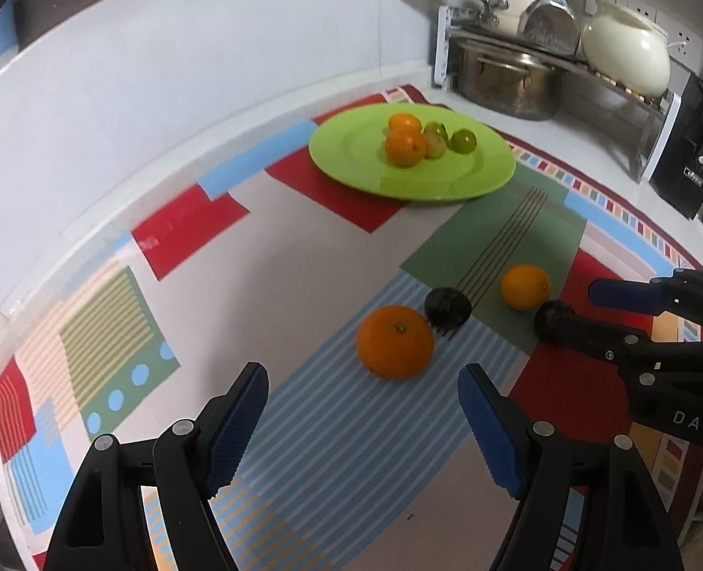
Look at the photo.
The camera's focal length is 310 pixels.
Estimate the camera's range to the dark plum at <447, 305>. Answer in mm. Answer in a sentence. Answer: In camera coordinates, the dark plum at <447, 305> has a depth of 168 millimetres.
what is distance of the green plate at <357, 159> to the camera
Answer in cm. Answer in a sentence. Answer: In camera coordinates, the green plate at <357, 159> has a depth of 29.1 centimetres.
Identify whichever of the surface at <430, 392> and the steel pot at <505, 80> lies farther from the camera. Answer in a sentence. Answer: As for the surface at <430, 392> and the steel pot at <505, 80>, the farther away is the steel pot at <505, 80>.
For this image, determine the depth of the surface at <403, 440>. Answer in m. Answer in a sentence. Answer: Measured from the camera, the surface at <403, 440> is 0.146 metres away.
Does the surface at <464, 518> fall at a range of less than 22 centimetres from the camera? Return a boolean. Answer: True
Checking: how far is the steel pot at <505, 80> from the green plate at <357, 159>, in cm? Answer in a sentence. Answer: Going straight from the steel pot at <505, 80> to the green plate at <357, 159> covers 29.7 centimetres.
